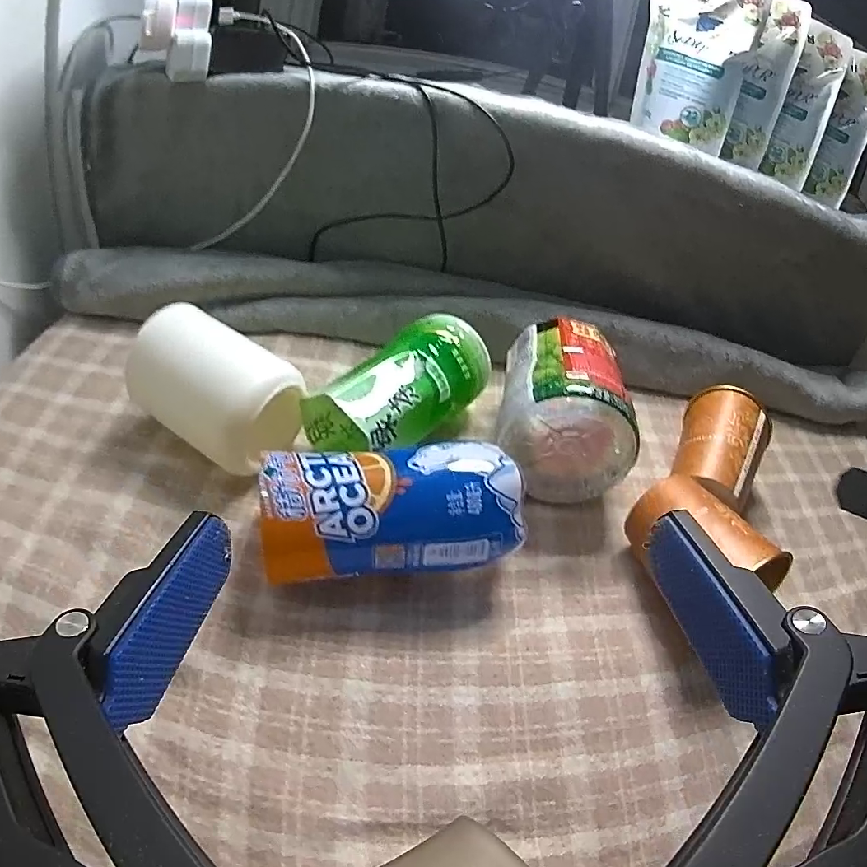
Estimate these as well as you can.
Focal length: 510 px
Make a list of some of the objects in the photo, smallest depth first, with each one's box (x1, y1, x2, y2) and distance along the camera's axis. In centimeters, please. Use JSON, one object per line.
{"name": "orange paper cup", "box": [625, 474, 793, 593], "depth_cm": 20.3}
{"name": "blue orange bottle", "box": [259, 441, 525, 585], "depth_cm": 21.5}
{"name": "white refill pouch", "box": [125, 304, 305, 476], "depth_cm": 23.8}
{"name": "white plastic bottle", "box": [496, 319, 640, 504], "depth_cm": 26.0}
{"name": "orange paper cup", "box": [672, 386, 771, 511], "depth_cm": 28.7}
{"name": "green bottle", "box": [301, 315, 491, 452], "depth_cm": 29.5}
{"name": "white refill pouch", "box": [760, 19, 852, 191], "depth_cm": 40.0}

